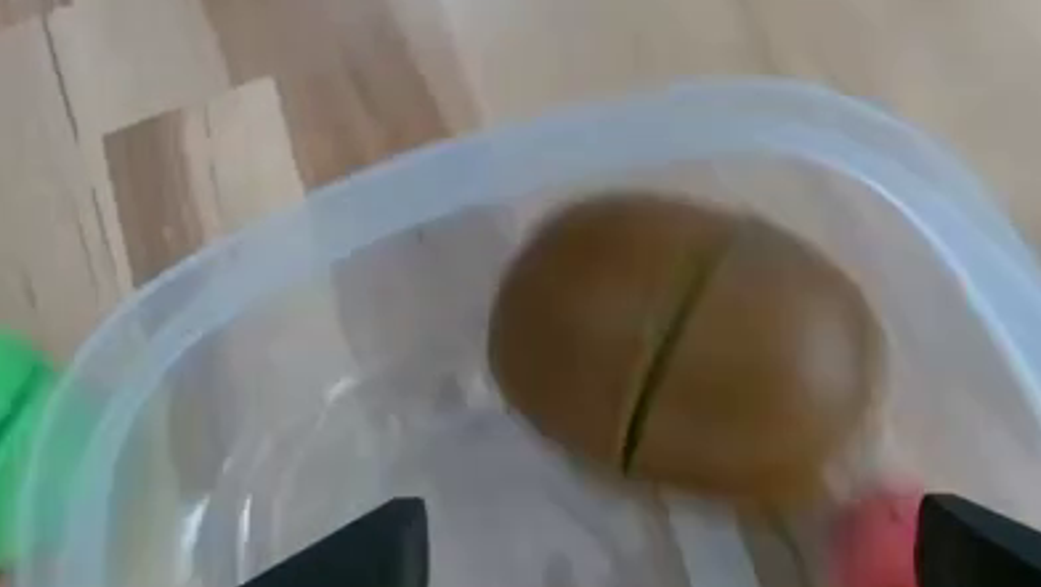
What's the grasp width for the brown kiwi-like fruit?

About 6 cm.

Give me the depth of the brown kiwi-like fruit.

I'd estimate 13 cm.

